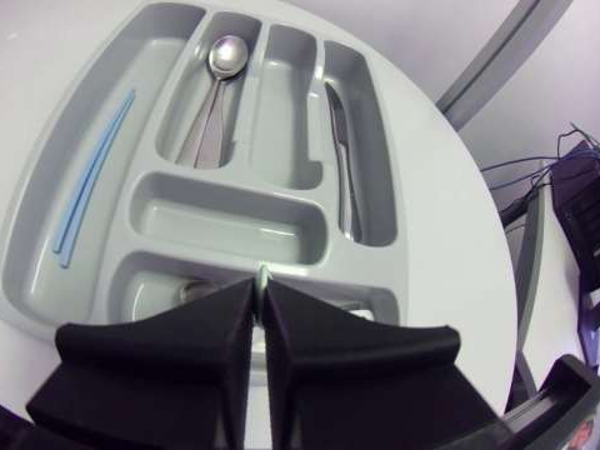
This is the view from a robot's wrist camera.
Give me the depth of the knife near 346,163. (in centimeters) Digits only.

27.6

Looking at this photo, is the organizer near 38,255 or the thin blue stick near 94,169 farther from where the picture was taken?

thin blue stick

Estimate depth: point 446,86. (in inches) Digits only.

25.1

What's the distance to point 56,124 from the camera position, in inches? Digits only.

5.5

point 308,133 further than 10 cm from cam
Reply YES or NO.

YES.

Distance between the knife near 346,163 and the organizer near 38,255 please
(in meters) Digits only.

0.283

